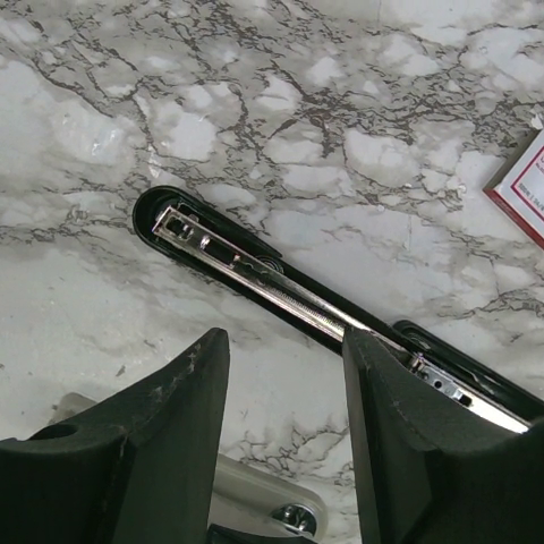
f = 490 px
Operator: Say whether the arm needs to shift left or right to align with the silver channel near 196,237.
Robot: I'd say left.
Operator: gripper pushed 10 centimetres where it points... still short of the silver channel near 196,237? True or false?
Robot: false
